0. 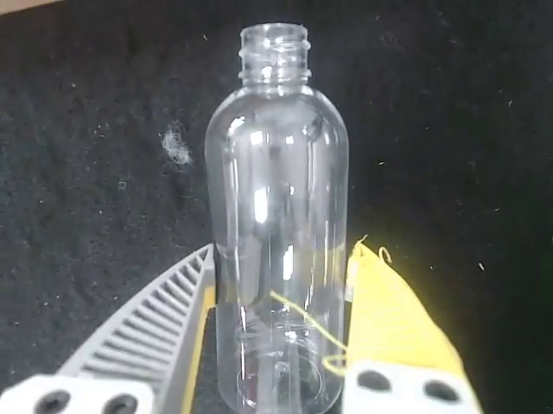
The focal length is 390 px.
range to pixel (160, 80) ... 148 mm
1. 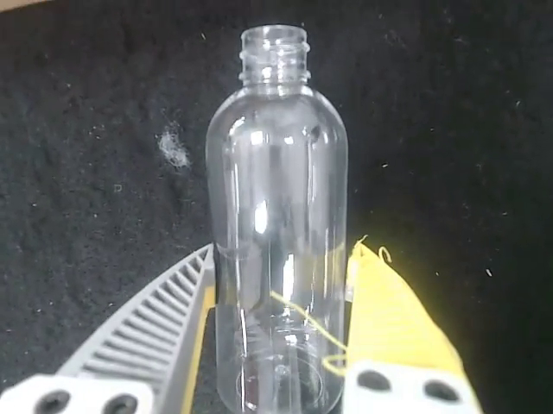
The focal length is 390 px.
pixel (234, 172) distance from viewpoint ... 111 mm
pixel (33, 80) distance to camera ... 149 mm
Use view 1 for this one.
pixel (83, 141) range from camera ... 149 mm
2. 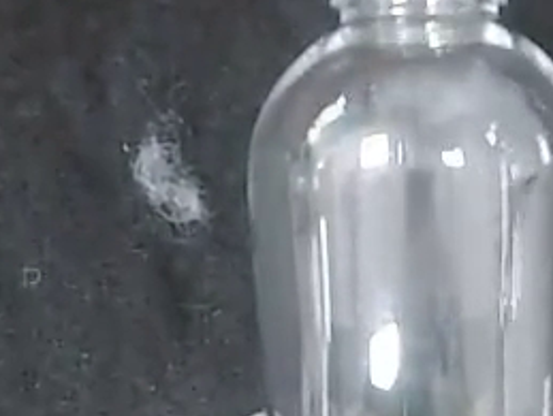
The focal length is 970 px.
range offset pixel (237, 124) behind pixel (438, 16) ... 36 mm
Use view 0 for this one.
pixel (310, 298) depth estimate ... 116 mm
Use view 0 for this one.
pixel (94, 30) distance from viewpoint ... 148 mm
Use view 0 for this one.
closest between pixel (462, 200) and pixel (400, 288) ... pixel (400, 288)
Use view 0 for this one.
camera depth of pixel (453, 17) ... 141 mm
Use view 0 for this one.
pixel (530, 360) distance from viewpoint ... 150 mm
